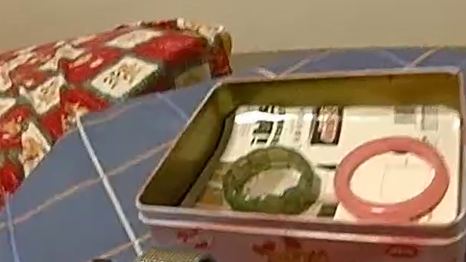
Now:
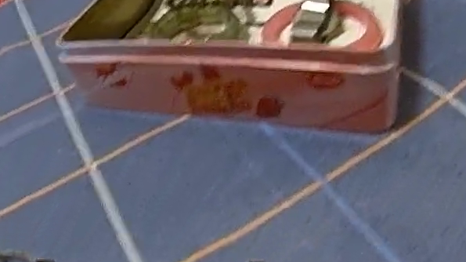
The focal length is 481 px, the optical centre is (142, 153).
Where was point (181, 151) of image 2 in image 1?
out of view
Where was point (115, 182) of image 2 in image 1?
out of view
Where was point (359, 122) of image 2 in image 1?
out of view
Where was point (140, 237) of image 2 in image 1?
out of view
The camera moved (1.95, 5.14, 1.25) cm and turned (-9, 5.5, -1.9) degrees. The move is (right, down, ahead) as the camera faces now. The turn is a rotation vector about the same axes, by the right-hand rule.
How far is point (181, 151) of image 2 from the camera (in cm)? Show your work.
Same point in image 1: out of view, so can't triangulate
Depth by eye ≈ 25.6 cm
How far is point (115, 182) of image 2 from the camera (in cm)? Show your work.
Same point in image 1: out of view, so can't triangulate
Depth by eye ≈ 25.4 cm
